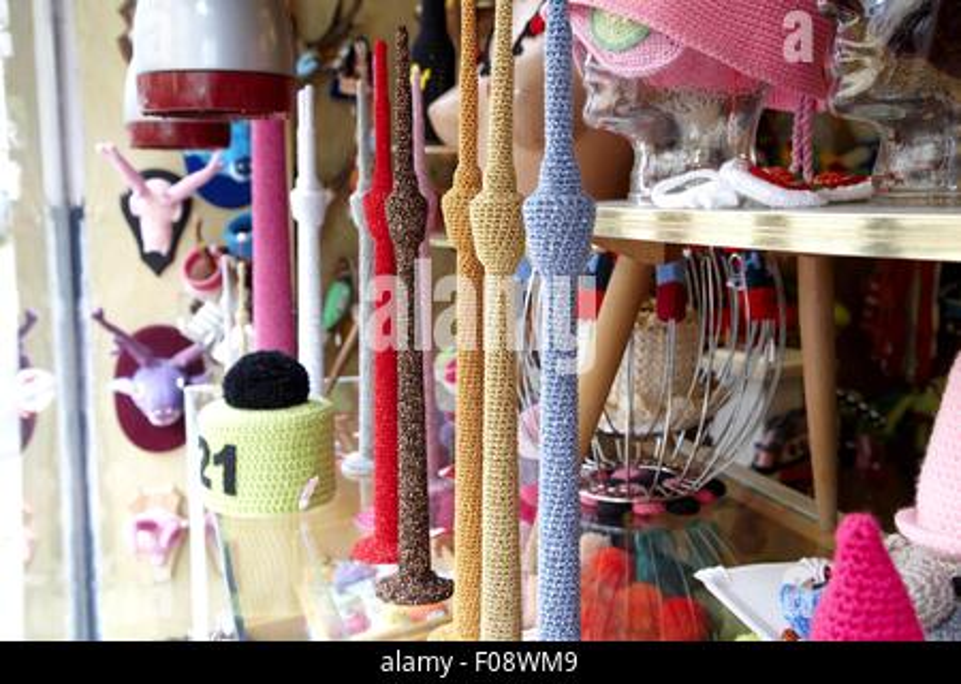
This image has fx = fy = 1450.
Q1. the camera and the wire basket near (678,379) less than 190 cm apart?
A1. yes

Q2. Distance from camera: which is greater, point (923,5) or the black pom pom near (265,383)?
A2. the black pom pom near (265,383)

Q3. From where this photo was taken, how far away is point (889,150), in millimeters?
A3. 1065 mm

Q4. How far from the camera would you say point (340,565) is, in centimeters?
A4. 131.5 cm

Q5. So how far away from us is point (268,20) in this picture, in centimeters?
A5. 128.1 cm

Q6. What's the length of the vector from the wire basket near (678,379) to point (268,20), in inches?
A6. 21.4 in

